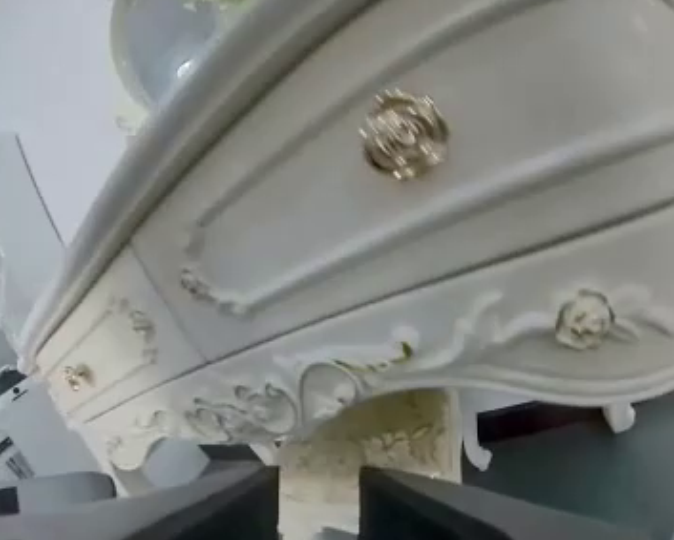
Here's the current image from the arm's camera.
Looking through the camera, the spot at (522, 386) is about 0.129m away.
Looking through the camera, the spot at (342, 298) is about 0.152m away.
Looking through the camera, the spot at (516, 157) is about 0.104m away.
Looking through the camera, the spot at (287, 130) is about 0.133m away.
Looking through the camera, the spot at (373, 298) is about 0.146m away.
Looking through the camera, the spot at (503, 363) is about 0.129m away.
